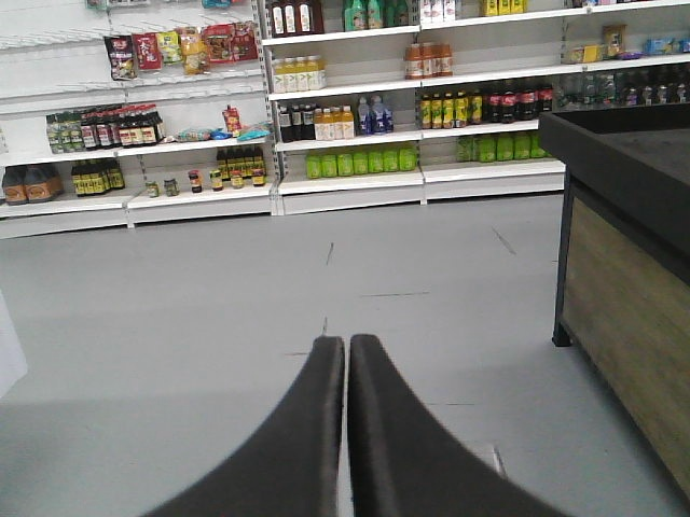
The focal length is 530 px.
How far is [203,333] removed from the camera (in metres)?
2.016

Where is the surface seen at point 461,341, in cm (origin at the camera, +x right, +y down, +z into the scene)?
(40.9, 33.8, 180.5)

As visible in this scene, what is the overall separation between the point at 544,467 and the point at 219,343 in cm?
114.8

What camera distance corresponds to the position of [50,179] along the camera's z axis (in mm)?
3444

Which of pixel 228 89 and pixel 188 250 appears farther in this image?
pixel 228 89

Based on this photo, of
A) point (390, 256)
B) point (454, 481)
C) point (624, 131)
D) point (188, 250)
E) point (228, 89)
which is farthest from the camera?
point (228, 89)

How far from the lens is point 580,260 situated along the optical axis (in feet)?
4.884

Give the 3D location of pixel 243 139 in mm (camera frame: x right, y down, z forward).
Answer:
(-575, -606, 3157)

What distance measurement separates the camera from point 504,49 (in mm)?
3219

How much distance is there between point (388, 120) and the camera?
3198 millimetres

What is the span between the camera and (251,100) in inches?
134.74

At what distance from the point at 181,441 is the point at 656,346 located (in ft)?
3.929

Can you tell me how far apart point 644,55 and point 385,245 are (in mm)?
1876

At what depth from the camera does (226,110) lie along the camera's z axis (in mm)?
3381

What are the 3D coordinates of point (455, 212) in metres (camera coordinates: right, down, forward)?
(0.644, -0.165, 3.001)

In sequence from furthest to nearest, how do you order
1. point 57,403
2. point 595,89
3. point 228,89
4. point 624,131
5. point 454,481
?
point 228,89 → point 595,89 → point 57,403 → point 624,131 → point 454,481

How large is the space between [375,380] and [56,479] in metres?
1.599

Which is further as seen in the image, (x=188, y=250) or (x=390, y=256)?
(x=188, y=250)

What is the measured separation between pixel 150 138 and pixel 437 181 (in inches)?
67.95

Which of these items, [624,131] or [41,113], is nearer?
[624,131]

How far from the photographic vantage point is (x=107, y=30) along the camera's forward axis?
325.7 cm

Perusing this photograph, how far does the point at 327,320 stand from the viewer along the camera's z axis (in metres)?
2.018

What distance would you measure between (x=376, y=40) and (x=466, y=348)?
2152mm
